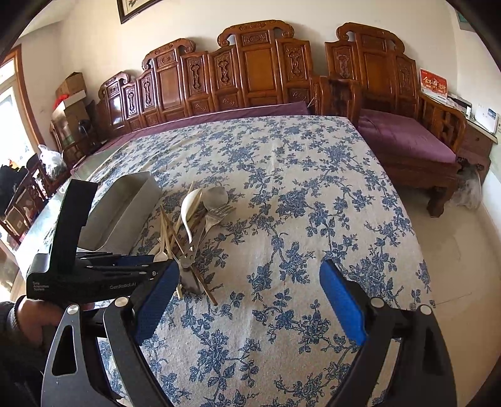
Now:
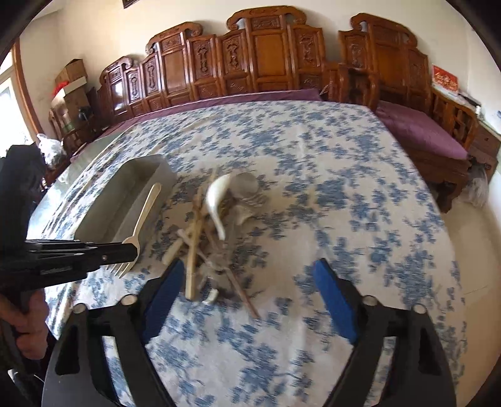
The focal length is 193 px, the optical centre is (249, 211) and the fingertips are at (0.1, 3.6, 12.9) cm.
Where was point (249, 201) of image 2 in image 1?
[216, 211]
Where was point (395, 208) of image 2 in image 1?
[356, 214]
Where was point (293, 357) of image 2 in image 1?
[242, 344]
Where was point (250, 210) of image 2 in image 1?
[216, 219]
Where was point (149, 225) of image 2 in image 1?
[137, 232]
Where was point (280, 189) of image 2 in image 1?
[247, 201]
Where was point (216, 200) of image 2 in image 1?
[187, 211]
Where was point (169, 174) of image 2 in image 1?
[155, 189]
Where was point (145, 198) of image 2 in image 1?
[133, 209]
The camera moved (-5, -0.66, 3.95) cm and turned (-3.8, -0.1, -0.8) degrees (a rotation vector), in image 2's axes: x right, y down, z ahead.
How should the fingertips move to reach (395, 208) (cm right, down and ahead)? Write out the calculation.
Match in image 1: (356, 214)
Lens distortion: too large to triangulate
Estimated depth ~ 22.7 cm
Right of the camera ~ 21.7 cm
Down from the camera ~ -0.4 cm
From the fingertips = (right, down, depth) - fingertips = (21.7, -0.4, 22.7) - (0.1, 3.6, 12.9) = (21.6, -4.0, 9.8) cm
Is that point where the fingertips would close? no
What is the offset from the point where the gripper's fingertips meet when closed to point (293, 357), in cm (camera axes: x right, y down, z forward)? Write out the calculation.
Match in image 1: (242, 344)
Lens distortion: too large to triangulate
Estimated depth ~ 13.8 cm
Right of the camera ~ 4.1 cm
Down from the camera ~ 13.5 cm
From the fingertips = (right, down, depth) - fingertips = (4.1, 13.5, 13.8) - (0.1, 3.6, 12.9) = (4.0, 9.9, 0.9) cm
Is that point where the fingertips would close? no
